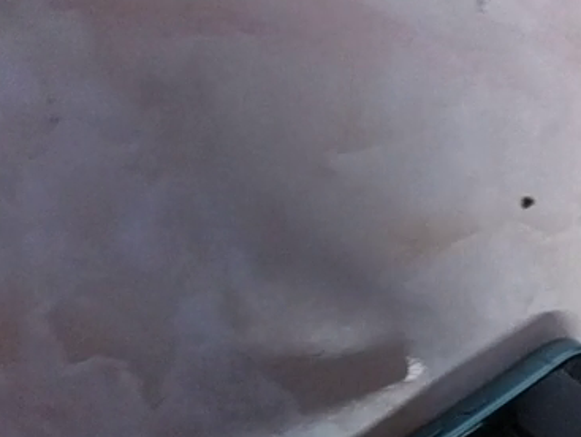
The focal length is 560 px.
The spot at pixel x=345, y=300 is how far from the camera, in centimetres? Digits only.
10.1
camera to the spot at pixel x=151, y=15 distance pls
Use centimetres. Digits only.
8.1
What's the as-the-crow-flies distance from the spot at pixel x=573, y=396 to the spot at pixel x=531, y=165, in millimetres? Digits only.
59
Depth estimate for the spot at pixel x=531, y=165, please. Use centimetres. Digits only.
10.9
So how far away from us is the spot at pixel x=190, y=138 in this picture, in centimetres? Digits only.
8.7
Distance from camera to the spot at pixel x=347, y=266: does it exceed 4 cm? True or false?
True
